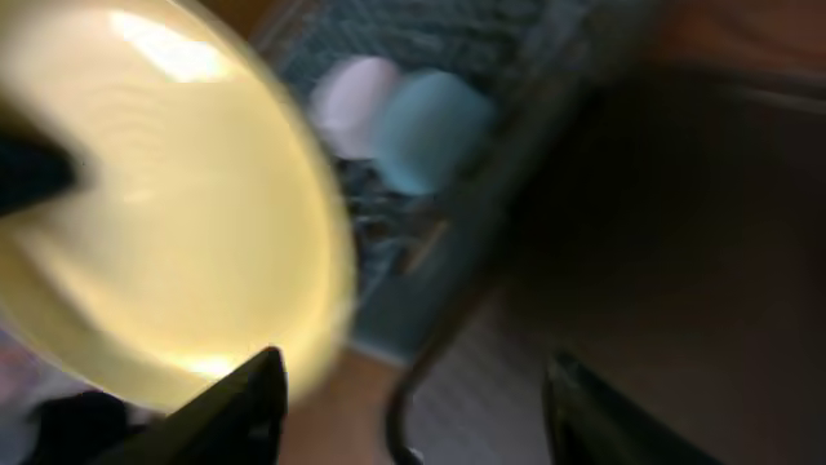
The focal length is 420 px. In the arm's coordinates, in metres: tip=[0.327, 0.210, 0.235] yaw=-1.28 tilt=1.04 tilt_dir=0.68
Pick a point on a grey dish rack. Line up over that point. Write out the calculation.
Grey dish rack: pixel (534, 51)
Where the gripper would land: (611, 433)
Gap right in the image ≈ 0.016 m (measured parallel to the ground, though from here the point appears left of the landing spot)
Gap up in the image ≈ 0.261 m
Image right, in the arm's axes = (cos(yaw), sin(yaw)) = (cos(-1.28), sin(-1.28)) = (0.287, -0.958)
Image up, in the arm's axes = (-sin(yaw), cos(yaw)) = (0.958, 0.287)
Move = gap right × image right + gap up × image up = 0.016 × (0.287, -0.958) + 0.261 × (0.958, 0.287) = (0.255, 0.060) m
Goal = tip + move = (0.327, 0.210) + (0.255, 0.060) = (0.582, 0.270) m
Distance to move = √(0.255² + 0.060²) = 0.262 m
Already lined up (within 0.02 m)? 0.262 ≥ 0.02, so no
